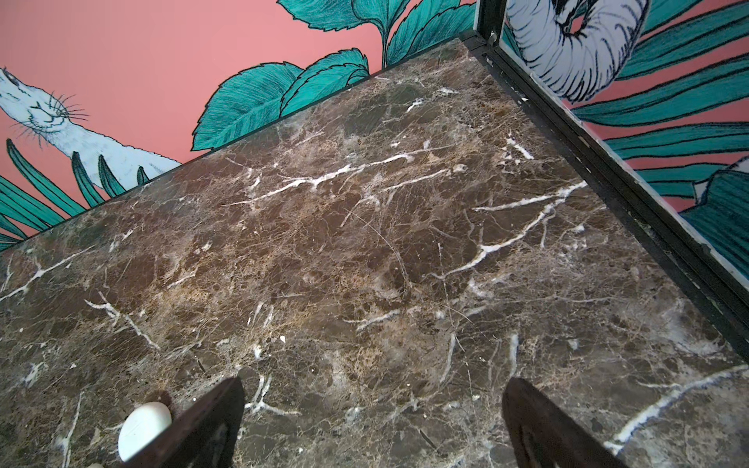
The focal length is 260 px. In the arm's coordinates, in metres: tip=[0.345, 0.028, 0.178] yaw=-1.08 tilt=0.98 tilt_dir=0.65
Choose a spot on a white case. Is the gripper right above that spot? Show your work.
White case: pixel (143, 424)
Spot straight below the gripper: (413, 391)
Offset right in the image ≈ -0.270 m
Offset up in the image ≈ -0.024 m
Image right, in the arm's axes = (cos(yaw), sin(yaw)) = (cos(-1.08), sin(-1.08)) = (0.471, -0.882)
Image up, in the arm's axes = (-sin(yaw), cos(yaw)) = (0.882, 0.471)
Move = offset right × image right + offset up × image up = -0.270 × (0.471, -0.882) + (-0.024) × (0.882, 0.471) = (-0.148, 0.227) m
Goal = tip + move = (0.345, 0.028) + (-0.148, 0.227) = (0.197, 0.255) m
Distance to move = √((-0.148)² + 0.227²) = 0.271 m
Lined up (within 0.02 m)? 0.271 ≥ 0.02, so no
